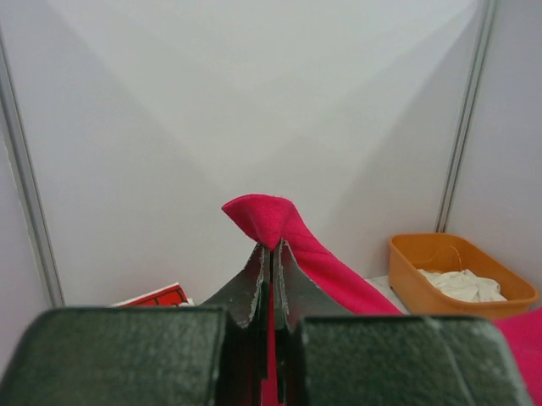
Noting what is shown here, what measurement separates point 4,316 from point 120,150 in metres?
0.395

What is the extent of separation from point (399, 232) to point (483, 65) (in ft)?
1.859

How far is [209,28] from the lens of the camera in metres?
0.735

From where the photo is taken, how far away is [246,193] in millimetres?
904

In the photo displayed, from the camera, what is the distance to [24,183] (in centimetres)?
71.2

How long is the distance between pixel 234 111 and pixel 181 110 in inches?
4.93

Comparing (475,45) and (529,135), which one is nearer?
(529,135)

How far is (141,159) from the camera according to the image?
78.8 cm

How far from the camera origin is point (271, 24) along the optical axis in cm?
77.4

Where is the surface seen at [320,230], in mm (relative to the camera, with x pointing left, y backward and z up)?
(-138, -1025, -81)

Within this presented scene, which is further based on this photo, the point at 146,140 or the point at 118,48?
the point at 146,140

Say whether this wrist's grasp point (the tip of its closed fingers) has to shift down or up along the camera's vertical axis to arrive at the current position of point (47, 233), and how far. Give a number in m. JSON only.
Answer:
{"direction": "down", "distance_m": 0.051}

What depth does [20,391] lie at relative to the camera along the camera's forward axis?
2.9cm

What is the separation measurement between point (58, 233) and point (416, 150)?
101.7 cm

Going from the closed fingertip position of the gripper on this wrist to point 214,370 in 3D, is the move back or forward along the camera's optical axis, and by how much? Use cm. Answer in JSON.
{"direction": "back", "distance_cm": 11.7}

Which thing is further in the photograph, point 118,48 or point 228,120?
point 228,120

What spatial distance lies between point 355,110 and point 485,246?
593 mm

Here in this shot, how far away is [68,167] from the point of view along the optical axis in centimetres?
74.4

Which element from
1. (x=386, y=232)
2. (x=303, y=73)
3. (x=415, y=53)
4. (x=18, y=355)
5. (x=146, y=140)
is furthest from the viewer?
(x=386, y=232)

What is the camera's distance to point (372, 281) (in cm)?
114.5

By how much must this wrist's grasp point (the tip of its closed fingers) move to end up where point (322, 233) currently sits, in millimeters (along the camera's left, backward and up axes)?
(-145, -882, -73)

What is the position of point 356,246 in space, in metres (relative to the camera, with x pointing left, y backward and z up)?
(-0.264, -1.093, -0.139)

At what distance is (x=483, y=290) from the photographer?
36.60 inches

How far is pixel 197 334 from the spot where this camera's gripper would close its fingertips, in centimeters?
11.7

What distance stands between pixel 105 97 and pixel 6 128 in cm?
19.9

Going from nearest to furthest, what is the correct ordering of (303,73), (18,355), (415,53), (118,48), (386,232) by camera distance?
(18,355)
(118,48)
(303,73)
(415,53)
(386,232)

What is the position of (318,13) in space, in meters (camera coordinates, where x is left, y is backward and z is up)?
(-0.102, -0.796, 0.463)
